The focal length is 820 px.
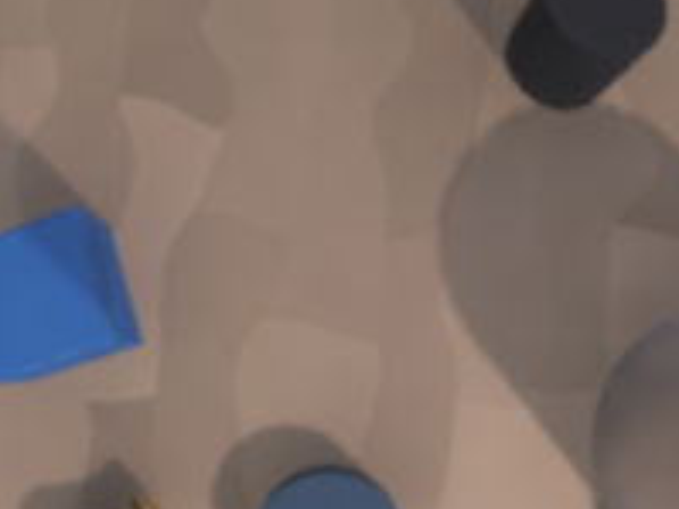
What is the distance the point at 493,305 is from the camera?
0.906 ft

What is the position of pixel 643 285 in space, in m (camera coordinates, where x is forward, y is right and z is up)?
(0.279, 0.107, -0.009)

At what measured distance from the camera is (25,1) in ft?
0.94

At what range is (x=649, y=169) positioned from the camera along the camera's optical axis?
28.4 centimetres

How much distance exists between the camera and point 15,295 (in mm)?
230

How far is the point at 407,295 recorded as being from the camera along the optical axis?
27.6 cm

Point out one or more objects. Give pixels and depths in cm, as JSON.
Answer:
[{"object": "block", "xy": [46, 298], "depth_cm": 23.0}]

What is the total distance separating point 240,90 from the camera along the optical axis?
0.28 meters

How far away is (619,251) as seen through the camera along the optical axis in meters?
0.28

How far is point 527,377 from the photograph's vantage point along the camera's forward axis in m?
0.27
